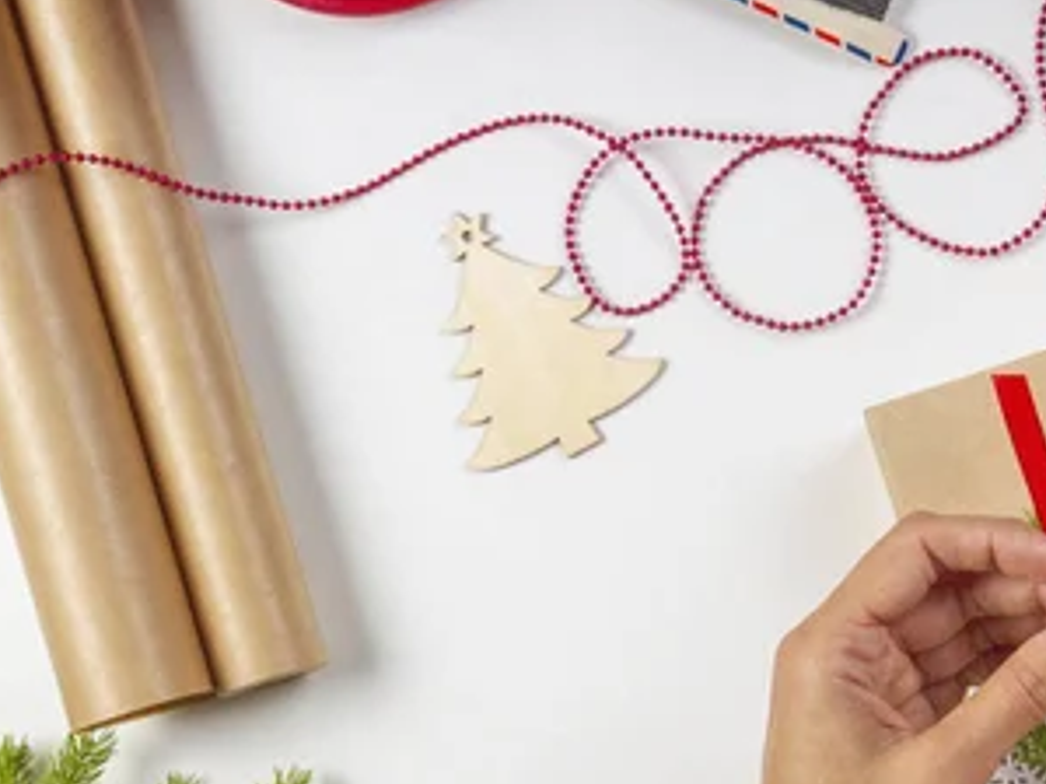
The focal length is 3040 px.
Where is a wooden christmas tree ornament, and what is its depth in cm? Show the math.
Position in the image: (533, 355)
Opposite edges: (456, 218), (585, 449)
Apparent size = √((585 − 456)² + (449 − 218)²) = 265 px
Physical size ≈ 10.4 cm
Depth = focal length × physical size ÷ apparent size = 3040 × 10.4 ÷ 265 = 119.3 cm
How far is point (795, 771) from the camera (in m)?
1.039
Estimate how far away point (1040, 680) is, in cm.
101.4
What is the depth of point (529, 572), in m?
1.190
